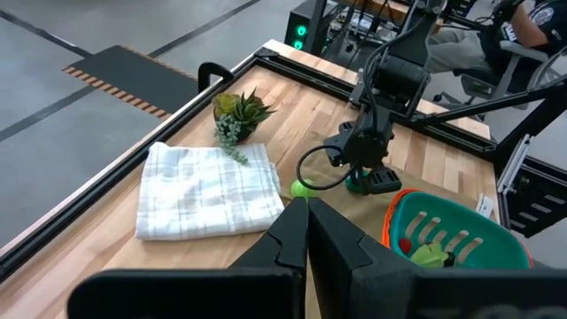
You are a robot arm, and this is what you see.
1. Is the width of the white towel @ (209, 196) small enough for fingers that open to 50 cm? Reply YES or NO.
YES
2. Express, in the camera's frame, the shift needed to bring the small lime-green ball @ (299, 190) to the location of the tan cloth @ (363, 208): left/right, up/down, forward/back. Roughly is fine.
Right: 13 cm, then down: 4 cm, then forward: 4 cm
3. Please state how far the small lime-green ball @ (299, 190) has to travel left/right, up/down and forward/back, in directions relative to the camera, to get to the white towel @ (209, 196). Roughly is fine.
Left: 16 cm, then down: 1 cm, then back: 3 cm
